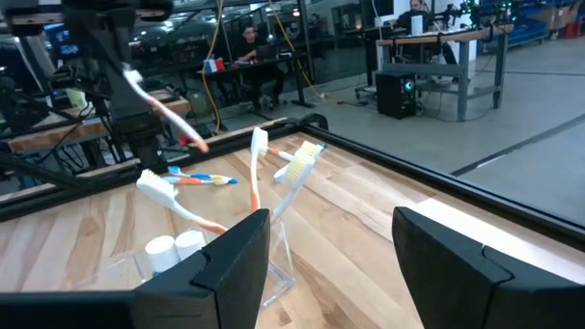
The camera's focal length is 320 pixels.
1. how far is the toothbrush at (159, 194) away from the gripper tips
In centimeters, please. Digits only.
16.4
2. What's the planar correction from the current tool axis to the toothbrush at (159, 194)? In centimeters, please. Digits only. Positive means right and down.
[-11.6, 3.8]
